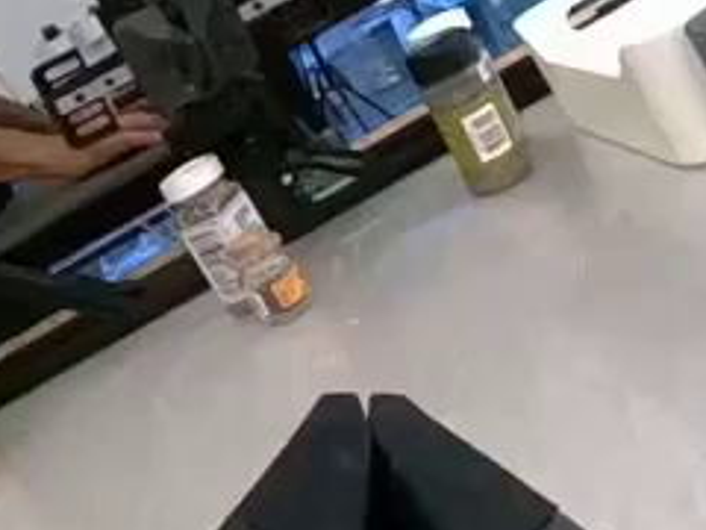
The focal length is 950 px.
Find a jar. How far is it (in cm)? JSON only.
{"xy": [451, 66], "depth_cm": 64.4}
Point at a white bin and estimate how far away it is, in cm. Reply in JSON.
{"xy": [622, 63], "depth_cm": 51.0}
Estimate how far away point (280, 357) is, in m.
0.597
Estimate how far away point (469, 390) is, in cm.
45.4
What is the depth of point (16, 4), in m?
3.333
